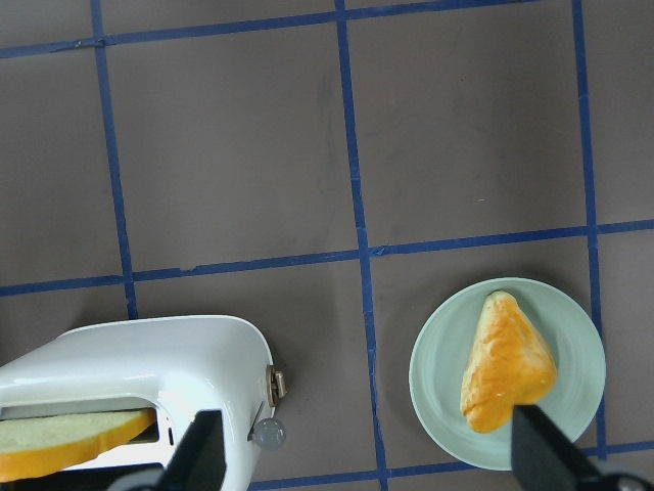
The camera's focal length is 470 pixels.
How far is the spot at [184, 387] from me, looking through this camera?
0.335 m

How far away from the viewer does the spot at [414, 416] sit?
0.506 m

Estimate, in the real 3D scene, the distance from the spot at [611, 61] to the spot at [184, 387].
0.504 m

